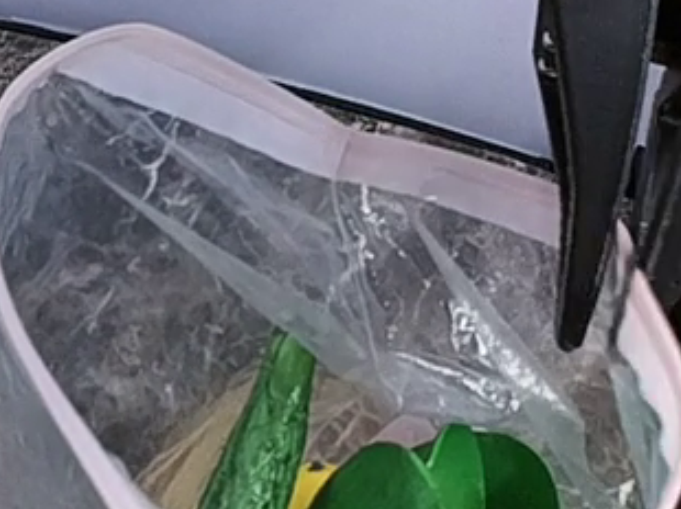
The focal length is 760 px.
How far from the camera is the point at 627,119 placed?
0.131 m

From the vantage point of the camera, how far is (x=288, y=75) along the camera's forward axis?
716 millimetres

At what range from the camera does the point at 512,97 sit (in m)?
0.673

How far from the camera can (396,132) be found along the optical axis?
2.063 feet

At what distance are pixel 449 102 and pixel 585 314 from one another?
0.572 meters

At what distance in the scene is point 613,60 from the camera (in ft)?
0.420

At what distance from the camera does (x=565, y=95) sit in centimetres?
13.4

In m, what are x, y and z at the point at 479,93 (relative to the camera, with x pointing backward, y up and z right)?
(-0.679, 0.148, 0.129)

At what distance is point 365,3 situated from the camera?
64.0 cm

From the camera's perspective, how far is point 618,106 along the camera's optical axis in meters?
0.131

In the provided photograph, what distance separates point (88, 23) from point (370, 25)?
0.960ft

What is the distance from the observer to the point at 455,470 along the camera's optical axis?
0.643 ft

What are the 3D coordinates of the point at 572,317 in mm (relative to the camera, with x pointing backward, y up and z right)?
(-146, -12, 46)

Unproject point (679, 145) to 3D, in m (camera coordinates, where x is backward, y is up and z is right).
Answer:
(-0.133, 0.021, 0.064)
